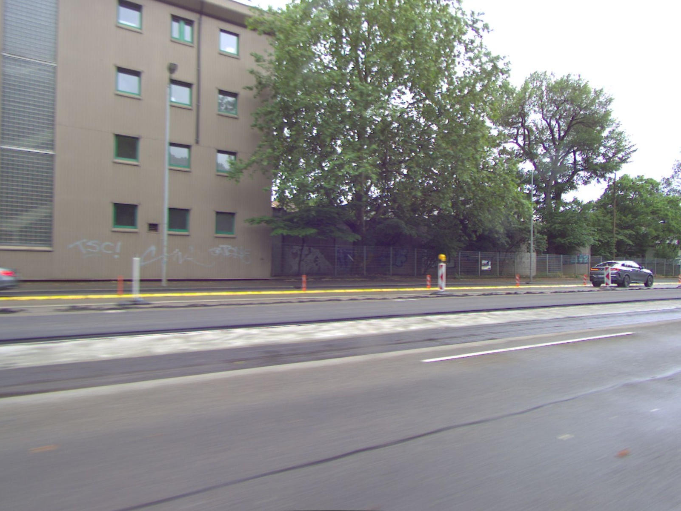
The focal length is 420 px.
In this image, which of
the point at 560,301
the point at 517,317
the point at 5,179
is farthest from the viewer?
the point at 5,179

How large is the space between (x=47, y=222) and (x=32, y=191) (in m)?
1.63

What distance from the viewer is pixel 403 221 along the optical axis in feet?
117

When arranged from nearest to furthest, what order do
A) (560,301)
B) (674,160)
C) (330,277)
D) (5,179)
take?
(560,301) < (5,179) < (330,277) < (674,160)

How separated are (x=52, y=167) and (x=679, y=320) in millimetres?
26583

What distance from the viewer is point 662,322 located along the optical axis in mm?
10261

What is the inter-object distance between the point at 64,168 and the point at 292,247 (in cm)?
1578

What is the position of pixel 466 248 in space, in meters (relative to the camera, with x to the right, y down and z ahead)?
(13.28, -0.68, 44.37)

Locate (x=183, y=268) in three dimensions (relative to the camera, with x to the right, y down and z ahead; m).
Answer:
(-9.36, 0.73, 24.84)

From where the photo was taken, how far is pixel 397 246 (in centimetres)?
3649

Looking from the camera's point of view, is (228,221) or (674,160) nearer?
(228,221)

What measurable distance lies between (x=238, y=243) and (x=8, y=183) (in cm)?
1194

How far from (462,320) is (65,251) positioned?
20991 mm

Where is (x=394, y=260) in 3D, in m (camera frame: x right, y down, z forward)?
(4.69, 0.46, 36.47)

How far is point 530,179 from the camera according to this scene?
46875 millimetres

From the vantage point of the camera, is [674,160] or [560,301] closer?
[560,301]

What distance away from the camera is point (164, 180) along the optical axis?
2164cm

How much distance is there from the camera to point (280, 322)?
9.15 meters

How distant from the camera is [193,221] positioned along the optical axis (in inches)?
991

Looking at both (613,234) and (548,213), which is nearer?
(548,213)

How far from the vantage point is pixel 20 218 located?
830 inches

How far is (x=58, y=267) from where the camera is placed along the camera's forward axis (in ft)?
71.1

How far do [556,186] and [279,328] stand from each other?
47.1 m
